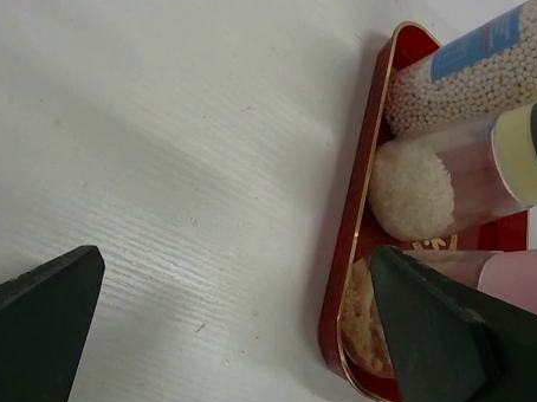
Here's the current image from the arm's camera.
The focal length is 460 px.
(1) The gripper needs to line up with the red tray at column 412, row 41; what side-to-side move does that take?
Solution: Right: 116 mm
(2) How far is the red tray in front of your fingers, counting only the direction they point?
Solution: Approximately 202 mm
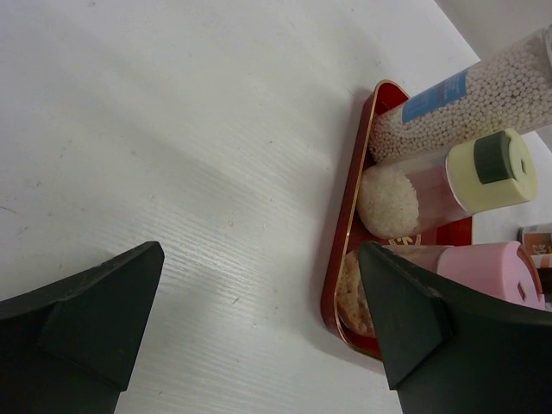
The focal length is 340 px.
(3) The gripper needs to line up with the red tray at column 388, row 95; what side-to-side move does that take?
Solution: Right: 117 mm
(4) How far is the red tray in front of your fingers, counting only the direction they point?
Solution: Approximately 203 mm
